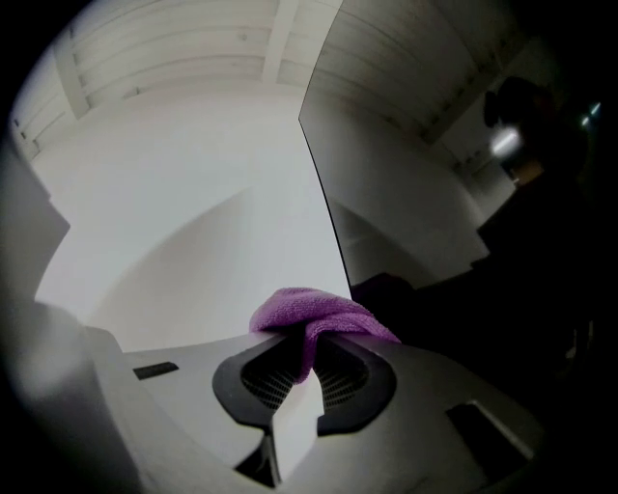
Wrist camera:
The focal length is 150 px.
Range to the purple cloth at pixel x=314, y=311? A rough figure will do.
95 millimetres
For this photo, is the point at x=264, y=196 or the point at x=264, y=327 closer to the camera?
The point at x=264, y=327
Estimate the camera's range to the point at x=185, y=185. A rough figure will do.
204 millimetres
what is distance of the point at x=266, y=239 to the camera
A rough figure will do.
212 millimetres
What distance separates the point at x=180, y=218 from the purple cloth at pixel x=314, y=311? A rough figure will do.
240 millimetres
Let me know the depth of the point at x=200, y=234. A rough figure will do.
184 millimetres
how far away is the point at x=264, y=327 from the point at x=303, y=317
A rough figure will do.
29 millimetres
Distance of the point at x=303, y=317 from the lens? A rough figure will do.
95 millimetres
